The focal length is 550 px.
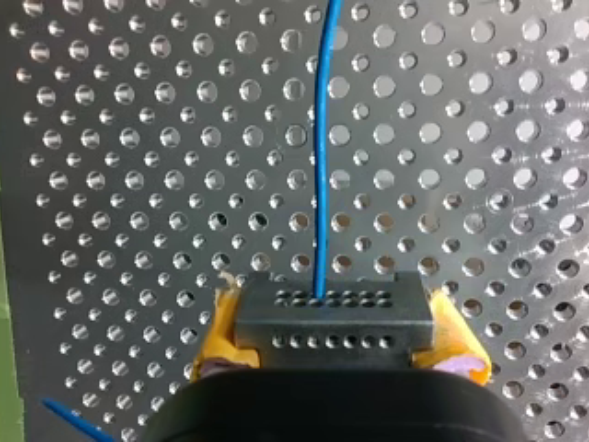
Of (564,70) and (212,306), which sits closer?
(564,70)

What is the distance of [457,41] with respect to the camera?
0.23 metres

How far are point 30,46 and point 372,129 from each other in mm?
164

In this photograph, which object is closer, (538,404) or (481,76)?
(481,76)

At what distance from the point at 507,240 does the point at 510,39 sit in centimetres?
8.5

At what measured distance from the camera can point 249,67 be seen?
249 millimetres

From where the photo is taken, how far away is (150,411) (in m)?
0.30

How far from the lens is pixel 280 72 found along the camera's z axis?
0.811ft

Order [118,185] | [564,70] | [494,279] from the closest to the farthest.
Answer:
[564,70]
[494,279]
[118,185]

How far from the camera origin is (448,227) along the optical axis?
0.25 metres

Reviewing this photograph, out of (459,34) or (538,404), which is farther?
(538,404)

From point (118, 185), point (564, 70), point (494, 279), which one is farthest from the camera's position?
point (118, 185)

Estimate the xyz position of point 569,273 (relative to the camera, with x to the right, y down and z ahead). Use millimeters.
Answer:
(123, 23, 242)

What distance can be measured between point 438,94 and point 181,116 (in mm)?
117

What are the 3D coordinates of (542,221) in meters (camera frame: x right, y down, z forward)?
(0.108, 0.000, 0.238)

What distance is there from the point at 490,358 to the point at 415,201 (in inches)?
3.28

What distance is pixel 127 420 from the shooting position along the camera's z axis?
1.005 feet

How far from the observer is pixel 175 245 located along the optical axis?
277 mm

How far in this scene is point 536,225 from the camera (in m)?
0.24

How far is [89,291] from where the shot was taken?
0.29 metres

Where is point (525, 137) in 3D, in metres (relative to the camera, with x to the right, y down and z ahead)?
(0.098, -0.036, 0.232)

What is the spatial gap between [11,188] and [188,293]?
4.03 inches

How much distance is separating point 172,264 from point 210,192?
0.04m
